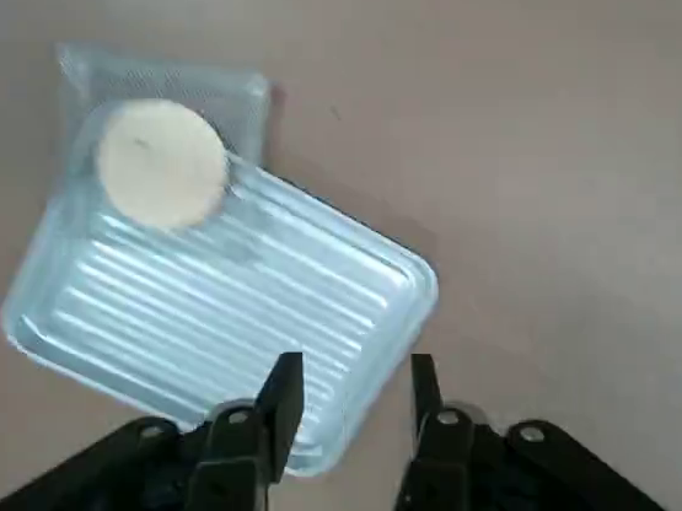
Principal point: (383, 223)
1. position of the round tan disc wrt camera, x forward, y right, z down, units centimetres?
(31.1, -14.5, -4.4)
